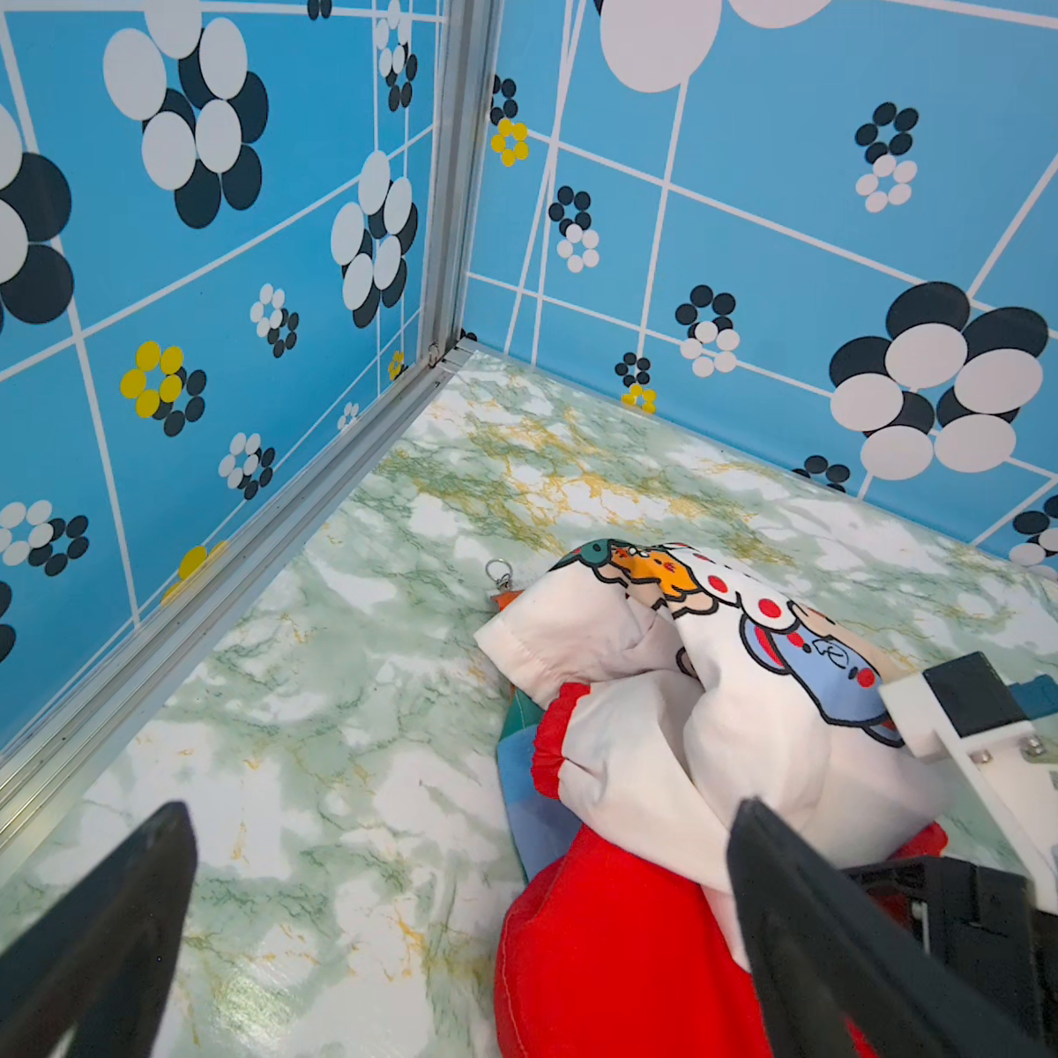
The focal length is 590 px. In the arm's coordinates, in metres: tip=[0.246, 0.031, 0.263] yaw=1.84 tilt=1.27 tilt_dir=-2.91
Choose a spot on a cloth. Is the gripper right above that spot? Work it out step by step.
Cloth: pixel (724, 699)
Going straight down, the gripper lands at: (374, 1040)
Offset right in the picture ~ 0.141 m
Offset up in the picture ~ 0.096 m
Picture right, in the arm's axes = (cos(yaw), sin(yaw)) = (cos(1.84), sin(1.84)) = (-0.266, 0.964)
Picture up, in the arm's axes = (-sin(yaw), cos(yaw)) = (-0.964, -0.266)
Move = offset right * picture right + offset up * picture up = 0.141 * (-0.266, 0.964) + 0.096 * (-0.964, -0.266) = (-0.130, 0.110) m
Goal = tip + move = (0.246, 0.031) + (-0.130, 0.110) = (0.116, 0.141) m
Length of the move = sqrt((-0.130)**2 + 0.110**2) = 0.170 m
Lined up (within 0.02 m)? 0.170 >= 0.02, so no
